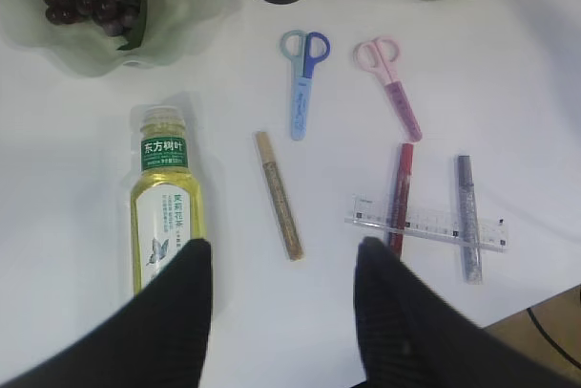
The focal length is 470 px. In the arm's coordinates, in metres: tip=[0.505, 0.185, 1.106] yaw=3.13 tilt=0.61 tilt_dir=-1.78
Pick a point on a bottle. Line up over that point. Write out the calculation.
Bottle: at (166, 195)
Going straight down, the gripper lands at: (231, 260)
Gap right in the image ≈ -0.058 m
Gap up in the image ≈ 0.053 m
Image right, in the arm's axes = (cos(yaw), sin(yaw)) = (cos(3.13), sin(3.13)) = (-1.000, 0.012)
Image up, in the arm's axes = (-sin(yaw), cos(yaw)) = (-0.012, -1.000)
Move = gap right * image right + gap up * image up = -0.058 * (-1.000, 0.012) + 0.053 * (-0.012, -1.000) = (0.057, -0.054) m
New position = tip + move = (0.505, 0.185) + (0.057, -0.054) = (0.562, 0.131) m
Length of the move = sqrt(0.057^2 + (-0.054)^2) = 0.079 m
Lined up to begin with (within 0.02 m)? 0.079 >= 0.02, so no
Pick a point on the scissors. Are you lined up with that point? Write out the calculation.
Scissors: at (304, 64)
Going straight down, the gripper lands at: (231, 260)
Gap right in the image ≈ 0.072 m
Gap up in the image ≈ 0.203 m
Image right, in the arm's axes = (cos(yaw), sin(yaw)) = (cos(3.13), sin(3.13)) = (-1.000, 0.012)
Image up, in the arm's axes = (-sin(yaw), cos(yaw)) = (-0.012, -1.000)
Move = gap right * image right + gap up * image up = 0.072 * (-1.000, 0.012) + 0.203 * (-0.012, -1.000) = (-0.074, -0.202) m
New position = tip + move = (0.505, 0.185) + (-0.074, -0.202) = (0.431, -0.017) m
Length of the move = sqrt((-0.074)^2 + (-0.202)^2) = 0.215 m
Lined up (within 0.02 m)? 0.215 >= 0.02, so no
